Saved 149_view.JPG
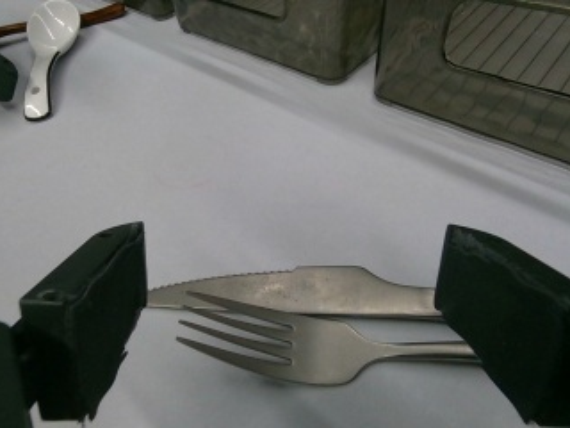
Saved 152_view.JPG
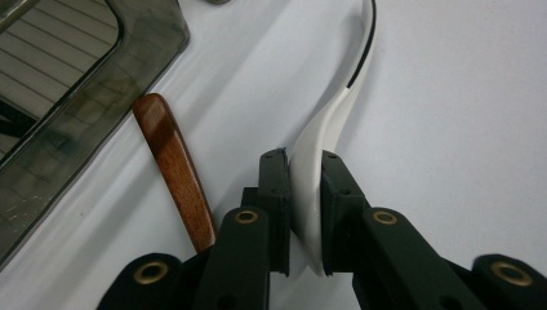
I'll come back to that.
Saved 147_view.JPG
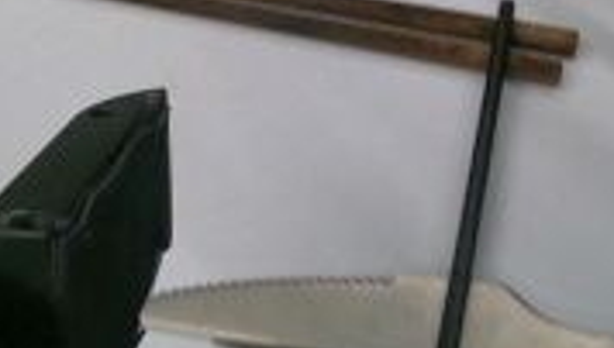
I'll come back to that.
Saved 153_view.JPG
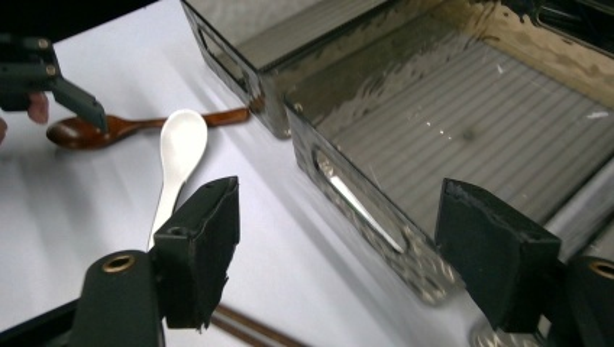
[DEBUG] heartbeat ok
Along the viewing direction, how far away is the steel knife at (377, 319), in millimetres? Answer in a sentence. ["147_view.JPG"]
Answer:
I'd say 178mm.
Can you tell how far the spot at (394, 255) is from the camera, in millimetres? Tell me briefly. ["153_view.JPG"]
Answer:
Looks like 189mm.
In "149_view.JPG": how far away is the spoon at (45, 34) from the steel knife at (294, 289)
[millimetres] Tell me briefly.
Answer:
About 284mm.
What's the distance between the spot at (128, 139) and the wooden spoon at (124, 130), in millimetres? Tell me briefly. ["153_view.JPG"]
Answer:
Roughly 12mm in a straight line.
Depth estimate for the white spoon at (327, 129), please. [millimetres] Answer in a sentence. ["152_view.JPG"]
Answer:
It's 107mm away.
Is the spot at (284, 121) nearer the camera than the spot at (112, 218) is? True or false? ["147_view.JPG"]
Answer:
false
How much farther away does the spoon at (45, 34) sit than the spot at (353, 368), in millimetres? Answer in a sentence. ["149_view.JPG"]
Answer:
The spoon at (45, 34) sits 153mm further back.
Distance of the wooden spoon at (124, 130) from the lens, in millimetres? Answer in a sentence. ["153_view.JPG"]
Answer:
The camera is 286mm from the wooden spoon at (124, 130).
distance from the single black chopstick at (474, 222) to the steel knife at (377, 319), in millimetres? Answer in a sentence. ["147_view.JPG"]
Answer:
It comes to 32mm.
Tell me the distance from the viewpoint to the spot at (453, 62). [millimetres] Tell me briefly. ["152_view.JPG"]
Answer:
Roughly 141mm from the viewpoint.
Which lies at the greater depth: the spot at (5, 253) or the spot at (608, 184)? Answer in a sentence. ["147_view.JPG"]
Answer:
The spot at (608, 184) sits farther back.
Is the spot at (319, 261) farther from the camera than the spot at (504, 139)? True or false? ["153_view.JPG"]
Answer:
false
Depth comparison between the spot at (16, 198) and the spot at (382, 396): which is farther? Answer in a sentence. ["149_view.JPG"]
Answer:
That would be the spot at (16, 198).
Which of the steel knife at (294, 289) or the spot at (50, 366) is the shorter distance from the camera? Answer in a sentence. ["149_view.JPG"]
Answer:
I'd say the spot at (50, 366).
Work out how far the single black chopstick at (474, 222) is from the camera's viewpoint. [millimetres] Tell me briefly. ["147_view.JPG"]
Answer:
182mm.
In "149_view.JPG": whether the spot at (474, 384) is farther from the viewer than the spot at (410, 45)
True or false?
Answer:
false
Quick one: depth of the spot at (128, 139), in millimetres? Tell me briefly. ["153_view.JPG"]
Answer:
Close to 295mm.
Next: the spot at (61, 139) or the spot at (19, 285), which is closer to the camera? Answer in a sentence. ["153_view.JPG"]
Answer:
The spot at (19, 285) is closer.
